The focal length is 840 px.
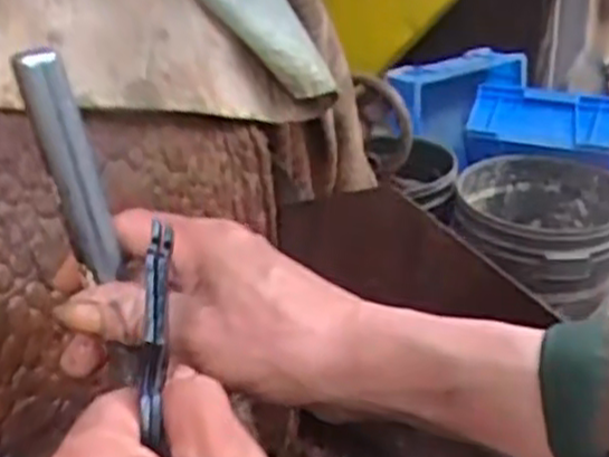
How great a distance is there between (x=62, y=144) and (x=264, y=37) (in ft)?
0.774

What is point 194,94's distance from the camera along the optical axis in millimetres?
512

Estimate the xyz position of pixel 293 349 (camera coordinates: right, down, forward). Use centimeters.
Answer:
(-0.4, 4.6, 32.1)

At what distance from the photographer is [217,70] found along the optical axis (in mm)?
535

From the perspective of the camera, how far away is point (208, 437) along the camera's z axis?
0.254 metres

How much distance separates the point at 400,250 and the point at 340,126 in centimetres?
18.6

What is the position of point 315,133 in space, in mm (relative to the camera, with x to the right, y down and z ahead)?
(9, -77, 684)

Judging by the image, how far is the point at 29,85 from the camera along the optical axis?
338mm

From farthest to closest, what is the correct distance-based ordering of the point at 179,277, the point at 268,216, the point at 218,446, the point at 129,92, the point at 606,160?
the point at 606,160, the point at 268,216, the point at 129,92, the point at 179,277, the point at 218,446

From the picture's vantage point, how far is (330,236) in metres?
0.591

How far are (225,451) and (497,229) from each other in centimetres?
143.1

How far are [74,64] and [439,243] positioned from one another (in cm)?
23.4

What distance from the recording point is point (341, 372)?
31.7 cm

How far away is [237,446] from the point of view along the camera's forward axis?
0.252m

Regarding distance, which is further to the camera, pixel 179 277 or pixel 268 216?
pixel 268 216

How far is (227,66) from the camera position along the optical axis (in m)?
0.545

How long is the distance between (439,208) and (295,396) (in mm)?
1470

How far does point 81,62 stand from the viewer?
461 millimetres

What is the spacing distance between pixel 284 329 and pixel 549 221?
1820 mm

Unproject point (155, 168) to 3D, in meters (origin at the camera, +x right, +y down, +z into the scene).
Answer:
(-0.088, -0.036, 0.502)

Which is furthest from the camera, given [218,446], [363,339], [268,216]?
[268,216]

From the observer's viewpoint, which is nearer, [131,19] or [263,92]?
[131,19]

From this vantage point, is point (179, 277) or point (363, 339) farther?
point (179, 277)
